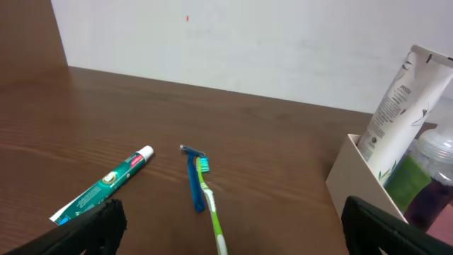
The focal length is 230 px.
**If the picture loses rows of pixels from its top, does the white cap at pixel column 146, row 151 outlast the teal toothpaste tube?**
no

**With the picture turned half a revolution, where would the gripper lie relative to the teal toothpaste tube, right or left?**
left

